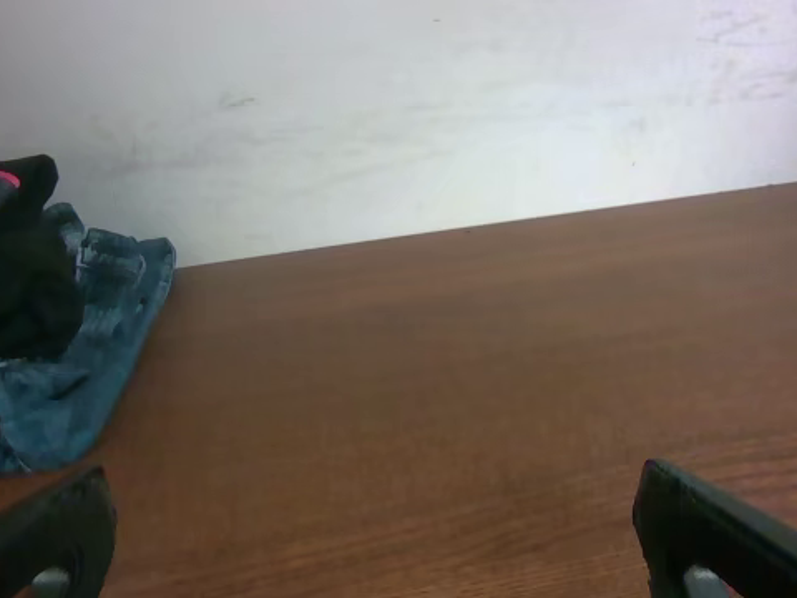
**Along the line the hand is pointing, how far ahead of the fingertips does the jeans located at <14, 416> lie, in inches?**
7.7 inches

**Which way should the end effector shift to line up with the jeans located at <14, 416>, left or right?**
left

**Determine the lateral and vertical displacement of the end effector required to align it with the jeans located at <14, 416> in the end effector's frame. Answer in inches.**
left: 9.0 inches; down: 5.4 inches

